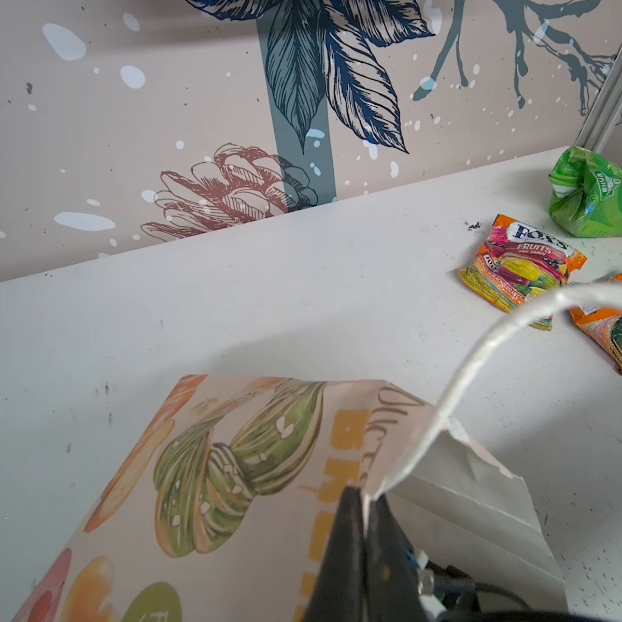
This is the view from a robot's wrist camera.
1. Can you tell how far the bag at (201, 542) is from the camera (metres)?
0.110 m
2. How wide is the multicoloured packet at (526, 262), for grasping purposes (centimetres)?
10.9 cm
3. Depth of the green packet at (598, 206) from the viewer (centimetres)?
49.1 cm
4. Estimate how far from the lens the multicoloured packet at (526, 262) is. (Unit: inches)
18.4 in
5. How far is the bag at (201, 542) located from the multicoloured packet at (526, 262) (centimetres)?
46.4 cm
